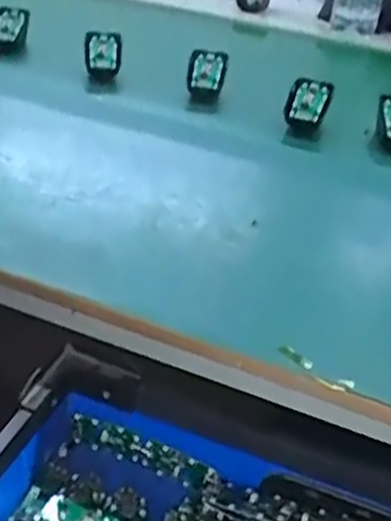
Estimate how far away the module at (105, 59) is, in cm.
84.8
